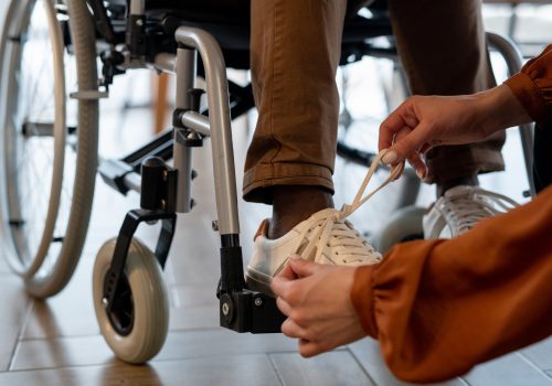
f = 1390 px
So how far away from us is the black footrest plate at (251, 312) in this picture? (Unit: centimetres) 189.5 cm
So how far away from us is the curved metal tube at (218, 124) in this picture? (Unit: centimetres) 198.6 cm
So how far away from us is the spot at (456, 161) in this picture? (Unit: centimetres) 233.3 cm
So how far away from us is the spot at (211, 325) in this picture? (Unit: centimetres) 253.1 cm
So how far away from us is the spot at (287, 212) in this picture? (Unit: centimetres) 192.5 cm
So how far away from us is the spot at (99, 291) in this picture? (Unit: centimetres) 237.3 cm
